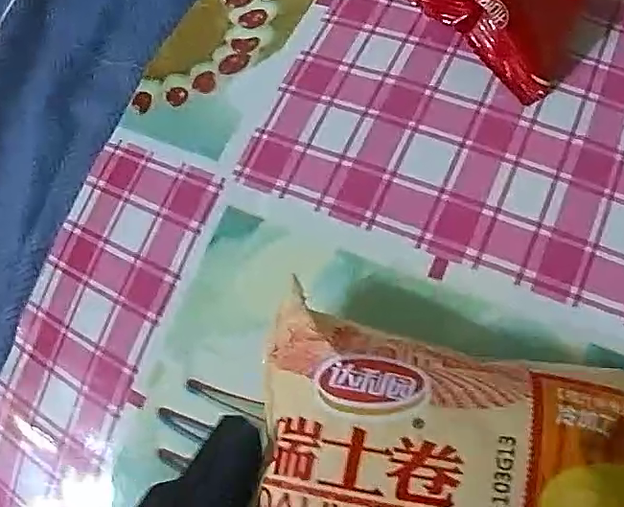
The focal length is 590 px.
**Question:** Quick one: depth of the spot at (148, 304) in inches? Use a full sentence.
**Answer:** From where the picture was taken, the spot at (148, 304) is about 6.1 inches away.

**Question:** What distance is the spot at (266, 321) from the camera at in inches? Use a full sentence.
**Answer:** The depth at the spot at (266, 321) is 5.6 inches.

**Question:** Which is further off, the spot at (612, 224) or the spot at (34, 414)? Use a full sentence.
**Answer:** Measured from the camera, the farther of the spot at (612, 224) and the spot at (34, 414) is the spot at (34, 414).

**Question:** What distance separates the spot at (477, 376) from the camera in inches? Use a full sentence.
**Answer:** The camera is separated from the spot at (477, 376) by 3.9 inches.

